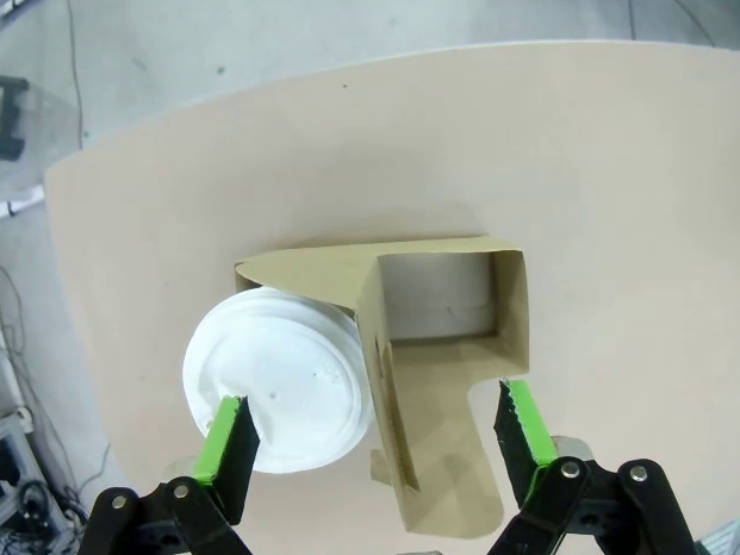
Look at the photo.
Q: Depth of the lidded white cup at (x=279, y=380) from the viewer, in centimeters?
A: Looks like 17.4cm.
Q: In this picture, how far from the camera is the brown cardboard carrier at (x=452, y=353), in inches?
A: Roughly 13.1in.
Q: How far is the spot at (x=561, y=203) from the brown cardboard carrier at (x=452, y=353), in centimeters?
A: Around 15.5cm.
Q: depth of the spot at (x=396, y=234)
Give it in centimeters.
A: About 34.2cm from the camera.
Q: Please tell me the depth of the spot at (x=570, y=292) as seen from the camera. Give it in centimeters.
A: 34.4cm.
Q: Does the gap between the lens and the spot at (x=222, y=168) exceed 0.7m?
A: no
